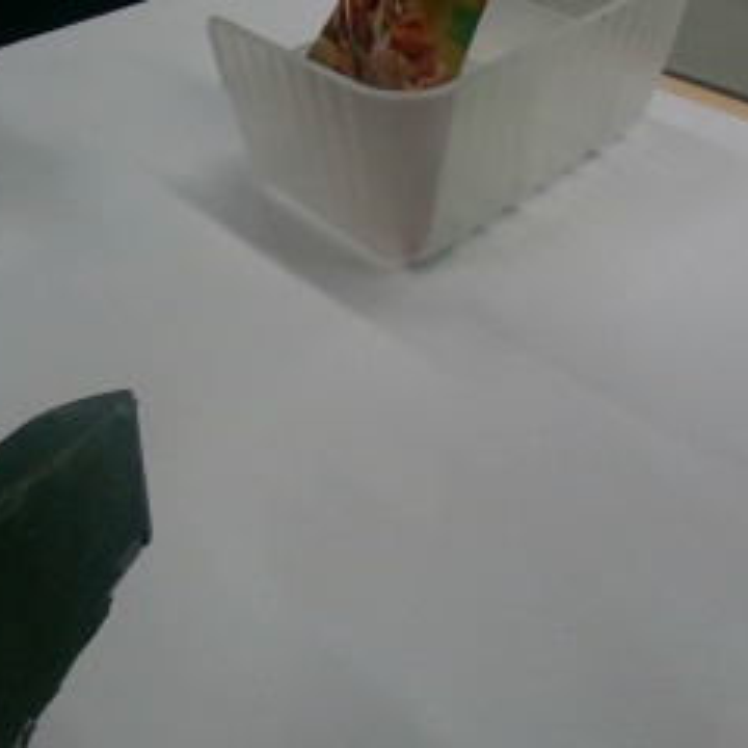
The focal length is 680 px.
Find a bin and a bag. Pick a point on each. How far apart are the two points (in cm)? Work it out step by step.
Bin: at (441, 132), depth ≈ 26.2 cm
Bag: at (403, 32), depth ≈ 28.1 cm
Gap in the image plane ≈ 5.1 cm
Depth gap = 28.1 − 26.2 = 1.9 cm
Distance = √(gap in the image plane² + depth gap²) = √(5.1² + 1.9²) = 5.4 cm
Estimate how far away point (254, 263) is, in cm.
32.6
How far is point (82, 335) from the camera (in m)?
0.30
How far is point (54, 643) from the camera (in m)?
0.07
